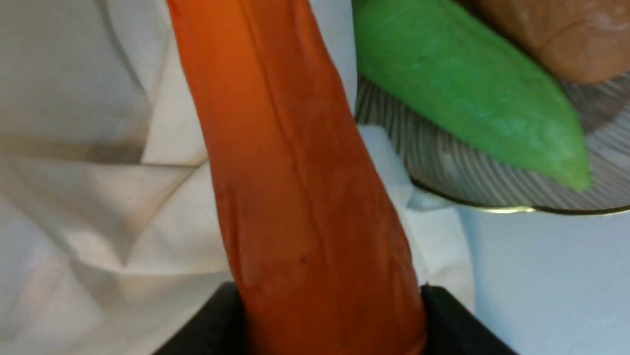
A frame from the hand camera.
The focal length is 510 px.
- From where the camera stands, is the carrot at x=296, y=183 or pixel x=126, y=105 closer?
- The carrot at x=296, y=183.
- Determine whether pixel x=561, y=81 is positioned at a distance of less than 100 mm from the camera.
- No.
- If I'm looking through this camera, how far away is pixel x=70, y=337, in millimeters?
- 250 mm.
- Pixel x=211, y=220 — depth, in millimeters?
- 232 mm.
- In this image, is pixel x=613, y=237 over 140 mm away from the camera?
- Yes.
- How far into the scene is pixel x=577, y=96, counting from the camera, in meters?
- 0.272 m.
